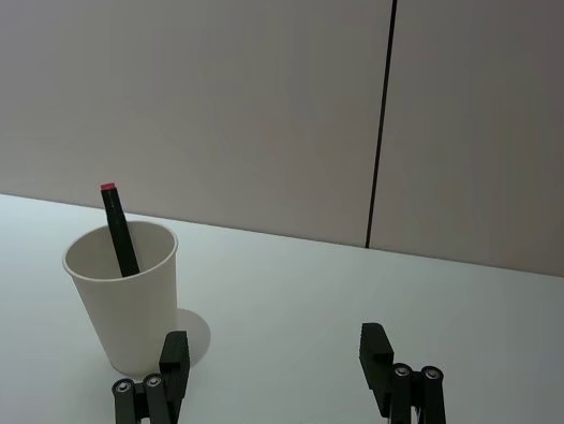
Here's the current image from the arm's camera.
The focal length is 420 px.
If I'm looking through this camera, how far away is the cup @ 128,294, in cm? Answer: 30.1
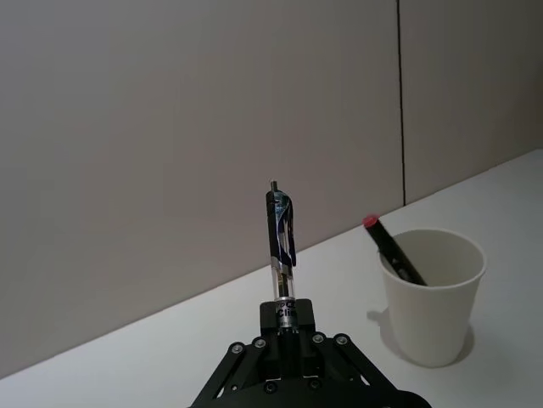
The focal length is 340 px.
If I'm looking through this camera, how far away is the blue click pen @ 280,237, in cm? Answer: 18.5
